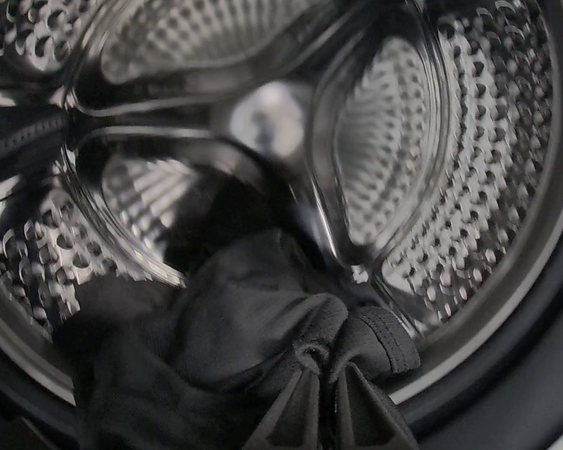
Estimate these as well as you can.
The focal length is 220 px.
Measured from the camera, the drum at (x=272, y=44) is 19 centimeters away.
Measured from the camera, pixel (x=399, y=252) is 31 centimeters away.
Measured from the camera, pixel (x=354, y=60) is 21 centimeters away.
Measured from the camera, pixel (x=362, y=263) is 33 centimeters away.
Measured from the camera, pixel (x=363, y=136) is 26 centimeters away.
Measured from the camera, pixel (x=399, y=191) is 30 centimeters away.
